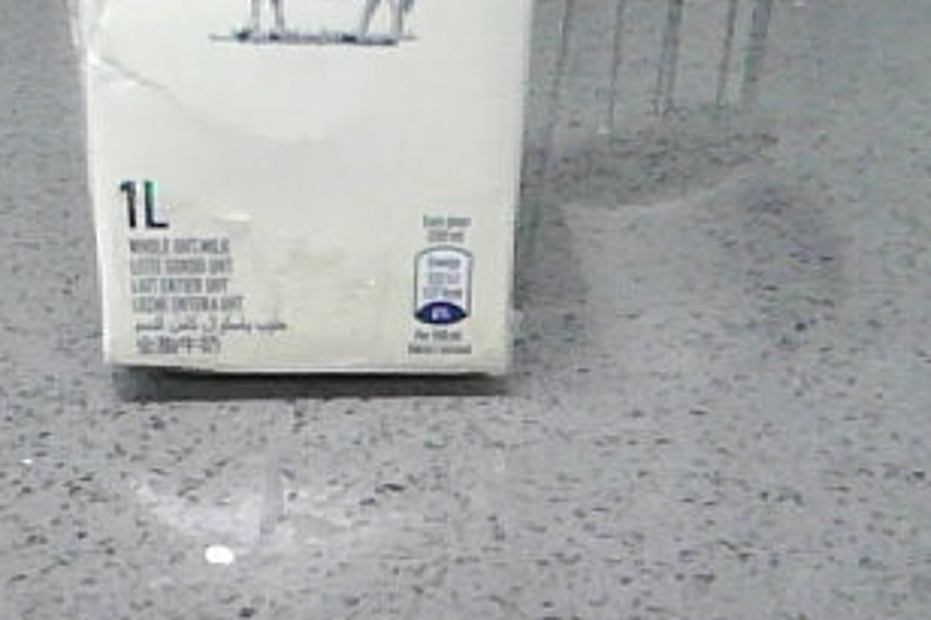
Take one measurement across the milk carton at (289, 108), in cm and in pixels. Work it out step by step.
True span ≈ 7.4 cm
Edges: (83, 108), (527, 108)
Apparent span = 527 − 83 = 444 px
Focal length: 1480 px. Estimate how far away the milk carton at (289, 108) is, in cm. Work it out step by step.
Depth = focal length × true span / apparent span = 1480 × 7.4 / 444 = 24.7 cm
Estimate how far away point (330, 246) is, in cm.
25.8
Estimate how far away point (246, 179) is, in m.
0.252
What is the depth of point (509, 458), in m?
0.258
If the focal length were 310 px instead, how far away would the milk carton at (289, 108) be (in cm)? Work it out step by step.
Depth = focal length × true span / apparent span = 310 × 7.4 / 444 = 5.2 cm
